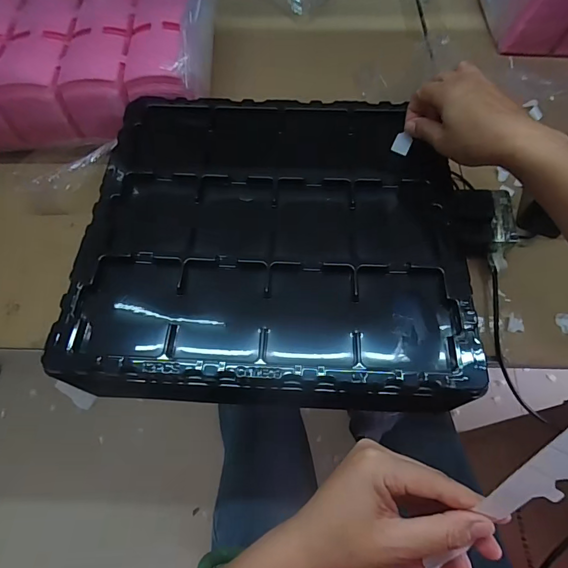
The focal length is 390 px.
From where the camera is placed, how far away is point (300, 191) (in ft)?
1.35

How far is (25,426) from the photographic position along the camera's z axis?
3.691ft

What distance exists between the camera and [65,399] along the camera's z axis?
1156 millimetres

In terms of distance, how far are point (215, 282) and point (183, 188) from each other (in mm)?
116

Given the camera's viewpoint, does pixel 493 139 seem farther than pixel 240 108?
No

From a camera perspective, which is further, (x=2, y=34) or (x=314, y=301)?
(x=2, y=34)

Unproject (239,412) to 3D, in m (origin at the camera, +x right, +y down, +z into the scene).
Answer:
(-0.069, 0.200, 0.605)

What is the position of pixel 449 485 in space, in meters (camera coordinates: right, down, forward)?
(0.111, 0.135, 0.259)

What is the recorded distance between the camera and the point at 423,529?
0.25 metres

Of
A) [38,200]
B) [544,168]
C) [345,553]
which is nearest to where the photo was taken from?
[345,553]

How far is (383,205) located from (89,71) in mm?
392

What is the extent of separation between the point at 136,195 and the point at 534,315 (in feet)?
1.52

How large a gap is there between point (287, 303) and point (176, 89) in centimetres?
30.4

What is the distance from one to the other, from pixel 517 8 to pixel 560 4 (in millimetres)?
56

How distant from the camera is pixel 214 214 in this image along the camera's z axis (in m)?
0.40

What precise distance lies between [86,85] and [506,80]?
1.963 feet

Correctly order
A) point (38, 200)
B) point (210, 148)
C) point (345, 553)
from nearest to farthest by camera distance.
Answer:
point (345, 553) < point (210, 148) < point (38, 200)

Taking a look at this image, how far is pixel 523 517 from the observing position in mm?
745

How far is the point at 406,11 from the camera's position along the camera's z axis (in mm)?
692

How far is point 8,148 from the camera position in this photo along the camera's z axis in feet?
1.69

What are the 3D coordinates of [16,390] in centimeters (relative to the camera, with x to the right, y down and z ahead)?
(-76.5, 30.4, 111.1)

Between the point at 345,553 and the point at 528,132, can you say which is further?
the point at 528,132

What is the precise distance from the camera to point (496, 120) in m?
0.33
